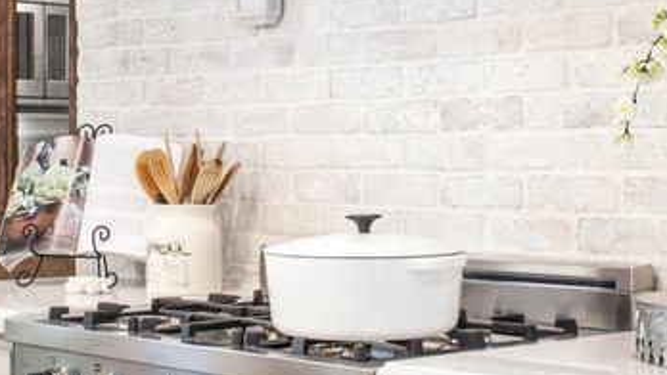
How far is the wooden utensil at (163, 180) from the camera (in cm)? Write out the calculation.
Edge pixels: (159, 148), (169, 205)
Real size: about 12.3 cm
Size in the image = sqrt((169 - 159)^2 + (205 - 148)^2) = 58 px
Focal length: about 1500 px
Distance from the camera = focal length * real size / size in the image = 1500 * 12.3 / 58 = 318.1 cm
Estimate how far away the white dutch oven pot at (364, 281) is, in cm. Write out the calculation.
Edge pixels: (266, 287), (462, 287)
Real size: about 29.0 cm
Size in the image = 462 - 266 = 196 px
Distance from the camera = focal length * real size / size in the image = 1500 * 29.0 / 196 = 221.9 cm
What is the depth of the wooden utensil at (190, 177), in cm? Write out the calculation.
Edge pixels: (193, 141), (185, 206)
Real size: about 13.8 cm
Size in the image = sqrt((193 - 185)^2 + (206 - 141)^2) = 65 px
Distance from the camera = focal length * real size / size in the image = 1500 * 13.8 / 65 = 318.5 cm
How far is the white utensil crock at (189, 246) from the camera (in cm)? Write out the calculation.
Edge pixels: (186, 204), (186, 300)
Real size: about 19.9 cm
Size in the image = 300 - 204 = 96 px
Distance from the camera = focal length * real size / size in the image = 1500 * 19.9 / 96 = 310.9 cm
